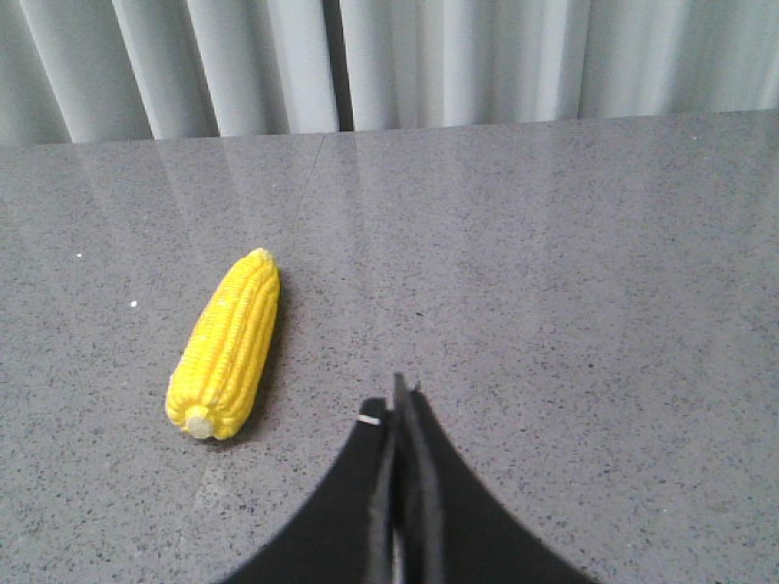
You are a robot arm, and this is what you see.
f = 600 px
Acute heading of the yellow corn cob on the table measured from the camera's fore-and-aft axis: 7°
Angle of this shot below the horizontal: 37°
